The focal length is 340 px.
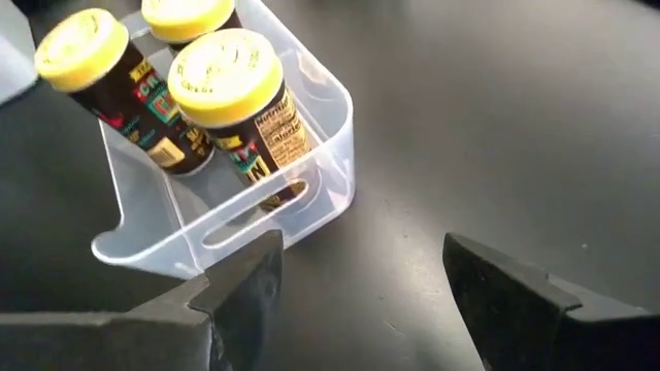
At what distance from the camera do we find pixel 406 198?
0.743ft

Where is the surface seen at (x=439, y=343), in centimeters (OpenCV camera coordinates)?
(5.7, 8.5, 18.0)

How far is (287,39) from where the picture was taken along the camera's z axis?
0.680 ft

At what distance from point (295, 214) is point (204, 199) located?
3.75 inches

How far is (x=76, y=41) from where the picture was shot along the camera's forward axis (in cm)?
17.7

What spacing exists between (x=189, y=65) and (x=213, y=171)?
12.7 cm

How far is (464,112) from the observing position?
0.830 ft

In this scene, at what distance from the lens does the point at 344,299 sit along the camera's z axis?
201mm

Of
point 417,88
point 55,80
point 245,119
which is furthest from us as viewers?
point 417,88

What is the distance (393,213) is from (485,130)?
0.308 ft

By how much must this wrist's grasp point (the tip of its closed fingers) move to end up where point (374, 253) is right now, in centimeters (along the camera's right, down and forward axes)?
(1.5, 2.3, 10.3)

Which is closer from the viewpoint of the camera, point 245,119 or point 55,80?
point 245,119

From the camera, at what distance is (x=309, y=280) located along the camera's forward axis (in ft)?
0.690

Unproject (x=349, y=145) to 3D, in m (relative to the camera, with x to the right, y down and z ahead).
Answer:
(0.007, -0.022, 0.173)

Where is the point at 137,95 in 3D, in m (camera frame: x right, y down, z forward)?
(-0.119, -0.056, 0.200)

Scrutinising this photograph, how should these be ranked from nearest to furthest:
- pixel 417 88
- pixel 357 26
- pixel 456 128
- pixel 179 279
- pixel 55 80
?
pixel 55 80, pixel 179 279, pixel 456 128, pixel 417 88, pixel 357 26

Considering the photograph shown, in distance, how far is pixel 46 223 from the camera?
27.1 cm

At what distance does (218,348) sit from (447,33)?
31.7 cm

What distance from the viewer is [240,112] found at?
0.470 ft

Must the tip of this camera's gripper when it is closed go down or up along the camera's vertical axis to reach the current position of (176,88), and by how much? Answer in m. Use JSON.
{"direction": "up", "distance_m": 0.062}

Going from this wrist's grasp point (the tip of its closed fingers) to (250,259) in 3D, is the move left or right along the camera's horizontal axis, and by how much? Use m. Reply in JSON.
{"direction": "left", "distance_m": 0.031}

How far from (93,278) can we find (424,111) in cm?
27.5

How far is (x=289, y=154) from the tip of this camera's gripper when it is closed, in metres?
0.097

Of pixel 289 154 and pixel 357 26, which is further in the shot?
pixel 357 26

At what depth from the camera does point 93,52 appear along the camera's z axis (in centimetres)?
17.0

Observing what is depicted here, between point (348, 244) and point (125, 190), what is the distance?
0.466 ft
